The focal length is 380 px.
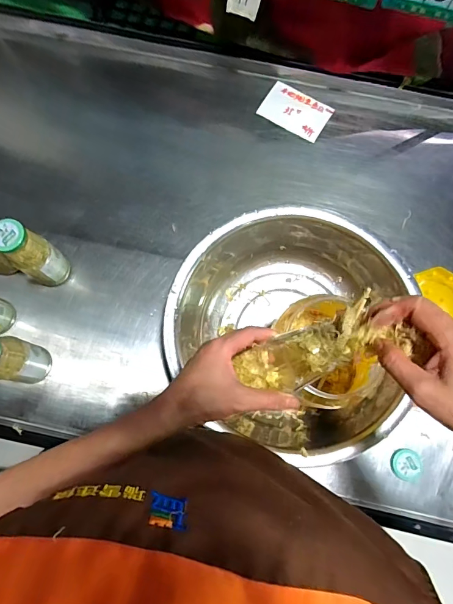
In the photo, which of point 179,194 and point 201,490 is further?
point 179,194

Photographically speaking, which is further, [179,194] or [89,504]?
[179,194]

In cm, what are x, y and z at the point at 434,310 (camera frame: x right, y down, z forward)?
(16.5, 0.7, 30.2)

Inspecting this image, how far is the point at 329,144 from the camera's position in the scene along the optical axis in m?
0.769

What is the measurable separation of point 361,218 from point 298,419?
0.397 meters

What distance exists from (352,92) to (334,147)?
0.127 metres

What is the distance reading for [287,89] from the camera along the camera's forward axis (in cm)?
78.3

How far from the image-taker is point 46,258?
621 mm

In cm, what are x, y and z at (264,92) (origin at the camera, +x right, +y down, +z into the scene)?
(7.7, -42.9, 77.9)

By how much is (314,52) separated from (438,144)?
0.988 feet

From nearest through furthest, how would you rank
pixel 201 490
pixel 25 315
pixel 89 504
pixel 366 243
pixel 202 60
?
pixel 89 504
pixel 201 490
pixel 366 243
pixel 25 315
pixel 202 60

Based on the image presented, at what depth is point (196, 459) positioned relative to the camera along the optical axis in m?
0.302

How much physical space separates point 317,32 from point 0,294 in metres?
0.774

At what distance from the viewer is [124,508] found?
0.209 meters

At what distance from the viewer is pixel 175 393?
0.350 m

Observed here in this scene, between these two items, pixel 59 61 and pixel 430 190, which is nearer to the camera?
pixel 430 190

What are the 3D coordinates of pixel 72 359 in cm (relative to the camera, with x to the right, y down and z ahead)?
(-27.8, 10.4, 68.7)

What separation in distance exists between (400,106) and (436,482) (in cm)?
71.1

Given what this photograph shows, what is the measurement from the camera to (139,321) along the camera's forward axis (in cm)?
70.5

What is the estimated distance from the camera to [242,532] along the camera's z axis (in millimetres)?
214

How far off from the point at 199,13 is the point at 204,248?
0.464 meters

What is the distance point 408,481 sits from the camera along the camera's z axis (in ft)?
2.094

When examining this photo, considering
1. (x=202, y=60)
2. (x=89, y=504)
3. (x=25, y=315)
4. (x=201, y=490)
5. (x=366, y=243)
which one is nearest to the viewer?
(x=89, y=504)
